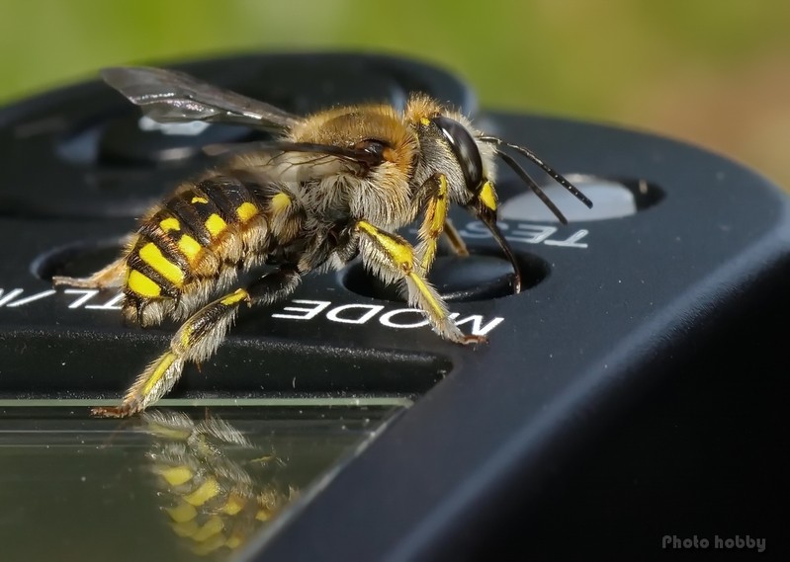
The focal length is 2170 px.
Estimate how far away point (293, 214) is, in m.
0.07
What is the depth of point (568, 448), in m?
0.05
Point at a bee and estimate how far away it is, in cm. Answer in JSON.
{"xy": [299, 213], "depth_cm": 7.0}
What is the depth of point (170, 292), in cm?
6.6
